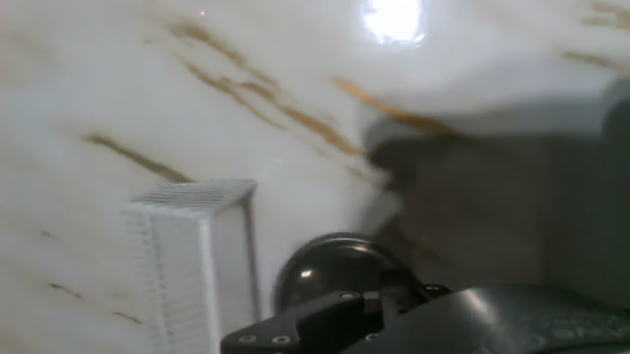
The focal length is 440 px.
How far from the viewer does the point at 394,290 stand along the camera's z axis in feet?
0.45

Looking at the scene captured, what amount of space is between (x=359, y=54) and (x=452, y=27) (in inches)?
1.71

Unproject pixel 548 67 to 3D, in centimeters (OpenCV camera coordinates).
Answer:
(10.2, -5.0, 20.1)

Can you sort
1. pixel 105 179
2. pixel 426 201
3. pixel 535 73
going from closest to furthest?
1. pixel 535 73
2. pixel 426 201
3. pixel 105 179

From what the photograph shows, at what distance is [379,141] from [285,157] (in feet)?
0.16

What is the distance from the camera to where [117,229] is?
25.6cm

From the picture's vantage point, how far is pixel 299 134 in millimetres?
226

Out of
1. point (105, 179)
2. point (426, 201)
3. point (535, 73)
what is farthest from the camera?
point (105, 179)

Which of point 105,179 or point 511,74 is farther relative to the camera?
point 105,179

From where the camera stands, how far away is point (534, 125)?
20.8 cm

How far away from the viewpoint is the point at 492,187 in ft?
0.71

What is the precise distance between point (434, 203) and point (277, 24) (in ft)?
0.39

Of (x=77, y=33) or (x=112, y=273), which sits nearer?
(x=77, y=33)

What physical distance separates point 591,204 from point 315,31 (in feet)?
0.51

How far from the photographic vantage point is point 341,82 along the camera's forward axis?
217 mm

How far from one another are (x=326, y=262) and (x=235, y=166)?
0.232 ft

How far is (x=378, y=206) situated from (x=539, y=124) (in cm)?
8.5

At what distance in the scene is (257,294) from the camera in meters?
0.25

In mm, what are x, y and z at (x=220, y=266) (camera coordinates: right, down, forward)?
(-57, 50, 251)

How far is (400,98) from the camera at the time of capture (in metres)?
0.21

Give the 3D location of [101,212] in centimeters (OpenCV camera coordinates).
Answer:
(-12.5, 1.9, 25.5)

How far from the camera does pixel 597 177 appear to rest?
209mm
